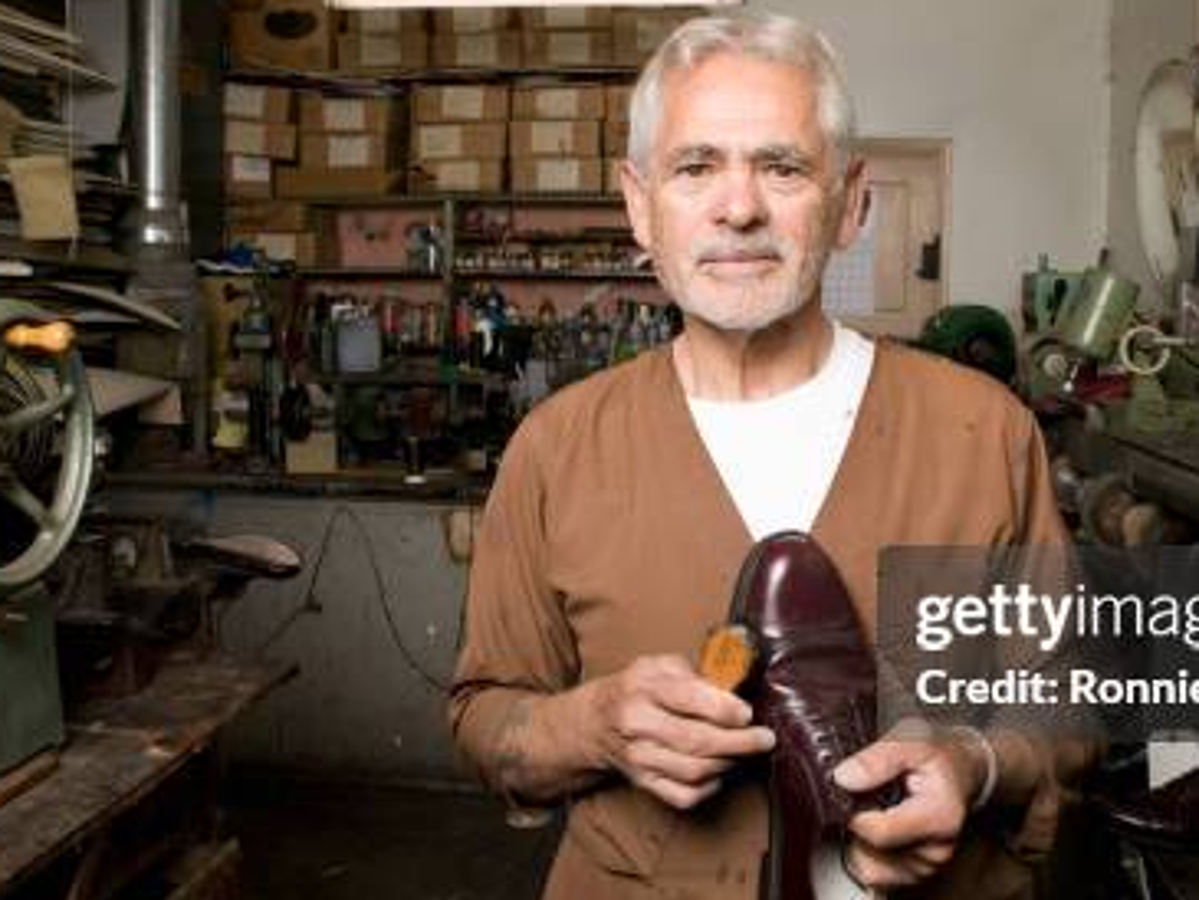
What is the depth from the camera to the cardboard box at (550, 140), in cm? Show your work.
Opposite edges: (509, 138), (603, 138)
Physical size parallel to the image plane ≈ 41.7 cm
Size in the image = 603 - 509 = 94 px
Focal length ≈ 1240 px
Distance = focal length · physical size / size in the image = 1240 · 41.7 / 94 = 550.1 cm
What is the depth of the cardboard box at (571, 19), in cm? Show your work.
Opposite edges: (520, 17), (611, 17)
Physical size parallel to the image plane ≈ 39.6 cm
Size in the image = 611 - 520 = 91 px
Distance = focal length · physical size / size in the image = 1240 · 39.6 / 91 = 539.6 cm
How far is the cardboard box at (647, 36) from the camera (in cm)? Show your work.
Opposite edges: (612, 12), (701, 12)
Physical size parallel to the image plane ≈ 39.0 cm
Size in the image = 701 - 612 = 89 px
Distance = focal length · physical size / size in the image = 1240 · 39.0 / 89 = 543.4 cm
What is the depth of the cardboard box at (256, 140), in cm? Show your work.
Opposite edges: (224, 137), (296, 143)
Physical size parallel to the image plane ≈ 32.5 cm
Size in the image = √((296 - 224)² + (143 - 137)²) = 72 px
Distance = focal length · physical size / size in the image = 1240 · 32.5 / 72 = 559.7 cm
